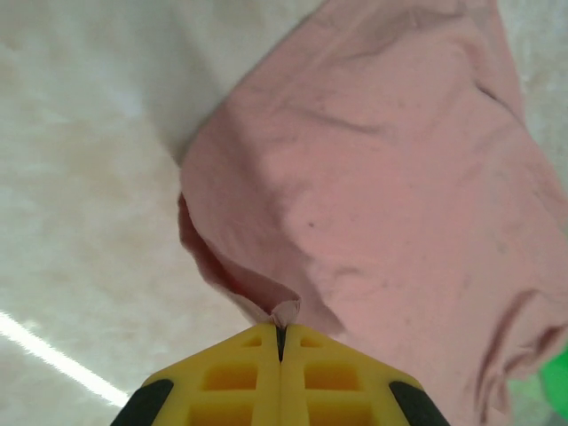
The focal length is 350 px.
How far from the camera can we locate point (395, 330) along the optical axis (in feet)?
1.14

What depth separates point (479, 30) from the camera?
1.007 ft

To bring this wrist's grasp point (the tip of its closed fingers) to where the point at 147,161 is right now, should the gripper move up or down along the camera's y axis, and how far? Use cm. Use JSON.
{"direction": "up", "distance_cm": 6.4}

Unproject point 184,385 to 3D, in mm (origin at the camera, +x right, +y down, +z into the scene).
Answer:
(-17, 30, 62)

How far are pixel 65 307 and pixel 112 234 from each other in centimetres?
4.7

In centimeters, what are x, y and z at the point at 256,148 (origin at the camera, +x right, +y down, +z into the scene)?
(-1.4, -4.3, 22.6)

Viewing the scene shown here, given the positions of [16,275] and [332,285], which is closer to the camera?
[16,275]

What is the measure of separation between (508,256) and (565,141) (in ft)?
0.59

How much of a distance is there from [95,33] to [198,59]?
0.171ft

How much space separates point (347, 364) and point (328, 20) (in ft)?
0.76

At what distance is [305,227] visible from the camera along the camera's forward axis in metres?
0.26

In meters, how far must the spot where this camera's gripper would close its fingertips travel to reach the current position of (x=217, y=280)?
0.14

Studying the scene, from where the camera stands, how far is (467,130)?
331 mm

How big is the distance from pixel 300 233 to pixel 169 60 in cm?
14.1

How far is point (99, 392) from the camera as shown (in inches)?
8.24

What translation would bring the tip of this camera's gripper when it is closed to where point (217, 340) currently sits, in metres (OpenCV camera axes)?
(-0.043, 0.054, 0.152)

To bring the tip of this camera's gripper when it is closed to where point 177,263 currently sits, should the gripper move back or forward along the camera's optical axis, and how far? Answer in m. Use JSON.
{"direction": "forward", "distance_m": 0.124}

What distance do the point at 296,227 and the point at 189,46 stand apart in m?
0.14

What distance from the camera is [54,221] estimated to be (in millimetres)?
177

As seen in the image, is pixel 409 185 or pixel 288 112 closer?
pixel 288 112

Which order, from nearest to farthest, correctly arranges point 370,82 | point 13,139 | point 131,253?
1. point 13,139
2. point 131,253
3. point 370,82

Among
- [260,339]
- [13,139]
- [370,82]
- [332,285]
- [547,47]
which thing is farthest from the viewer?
[547,47]

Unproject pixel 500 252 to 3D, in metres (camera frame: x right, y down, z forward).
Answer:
(0.274, 0.045, 0.426)

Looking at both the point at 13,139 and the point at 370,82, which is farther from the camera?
the point at 370,82

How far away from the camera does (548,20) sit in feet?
1.23

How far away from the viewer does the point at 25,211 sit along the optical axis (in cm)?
17.0

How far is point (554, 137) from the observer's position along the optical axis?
44.4 cm
